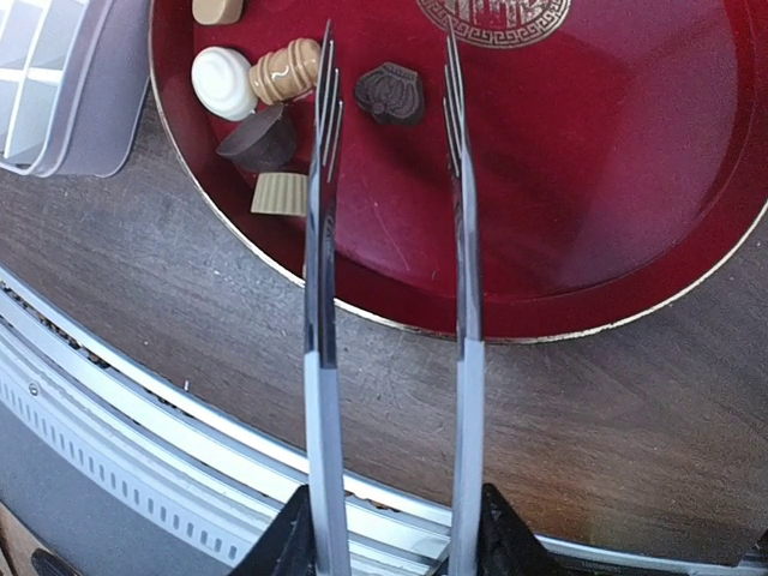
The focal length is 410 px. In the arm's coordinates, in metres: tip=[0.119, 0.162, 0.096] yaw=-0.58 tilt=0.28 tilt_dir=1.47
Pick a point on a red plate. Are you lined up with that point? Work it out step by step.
Red plate: at (619, 126)
Going straight down, the gripper lands at: (421, 373)
Offset right in the image ≈ 0.086 m
Offset up in the image ≈ 0.109 m
Image right, in the arm's axes = (cos(yaw), sin(yaw)) = (cos(-0.58), sin(-0.58)) = (0.836, -0.548)
Image up, in the arm's axes = (-sin(yaw), cos(yaw)) = (0.548, 0.836)
Move = offset right × image right + offset up × image up = 0.086 × (0.836, -0.548) + 0.109 × (0.548, 0.836) = (0.132, 0.044) m
Goal = tip + move = (0.119, 0.162) + (0.132, 0.044) = (0.251, 0.206) m
Length of the move = √(0.132² + 0.044²) = 0.139 m
Lined up (within 0.02 m)? 0.139 ≥ 0.02, so no
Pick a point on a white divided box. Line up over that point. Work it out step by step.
White divided box: at (73, 54)
Going straight down, the gripper lands at: (421, 373)
Offset right in the image ≈ -0.134 m
Offset up in the image ≈ 0.146 m
Image right, in the arm's axes = (cos(yaw), sin(yaw)) = (cos(-0.58), sin(-0.58)) = (0.836, -0.548)
Image up, in the arm's axes = (-sin(yaw), cos(yaw)) = (0.548, 0.836)
Move = offset right × image right + offset up × image up = -0.134 × (0.836, -0.548) + 0.146 × (0.548, 0.836) = (-0.032, 0.195) m
Goal = tip + move = (0.119, 0.162) + (-0.032, 0.195) = (0.087, 0.357) m
Length of the move = √((-0.032)² + 0.195²) = 0.198 m
Lined up to begin with (within 0.02 m)? 0.198 ≥ 0.02, so no
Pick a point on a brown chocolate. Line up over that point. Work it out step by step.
Brown chocolate: at (390, 93)
Going straight down, the gripper lands at: (421, 373)
Offset right in the image ≈ -0.008 m
Offset up in the image ≈ 0.117 m
Image right, in the arm's axes = (cos(yaw), sin(yaw)) = (cos(-0.58), sin(-0.58)) = (0.836, -0.548)
Image up, in the arm's axes = (-sin(yaw), cos(yaw)) = (0.548, 0.836)
Move = offset right × image right + offset up × image up = -0.008 × (0.836, -0.548) + 0.117 × (0.548, 0.836) = (0.057, 0.102) m
Goal = tip + move = (0.119, 0.162) + (0.057, 0.102) = (0.176, 0.264) m
Length of the move = √(0.057² + 0.102²) = 0.117 m
Lined up to begin with (within 0.02 m)? 0.117 ≥ 0.02, so no
